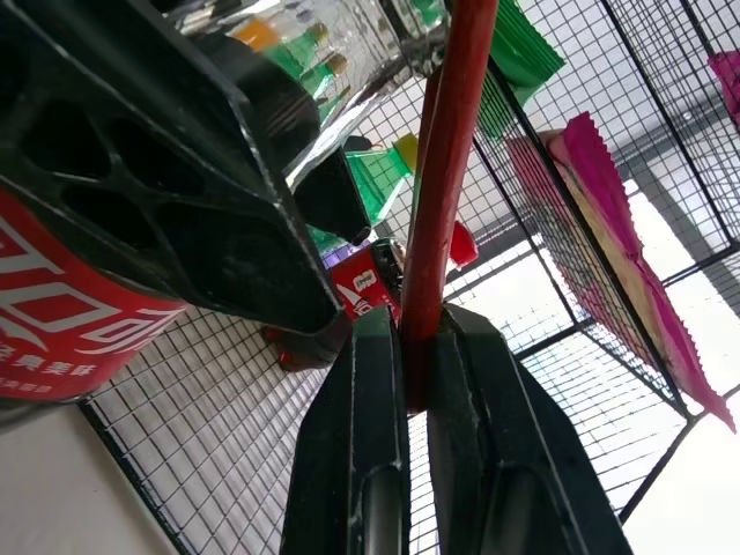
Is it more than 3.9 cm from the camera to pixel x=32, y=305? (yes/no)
yes
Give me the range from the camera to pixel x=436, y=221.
Looks like 8 cm.
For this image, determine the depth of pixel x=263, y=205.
It's roughly 6 cm from the lens.
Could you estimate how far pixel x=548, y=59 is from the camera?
Looks like 22 cm.
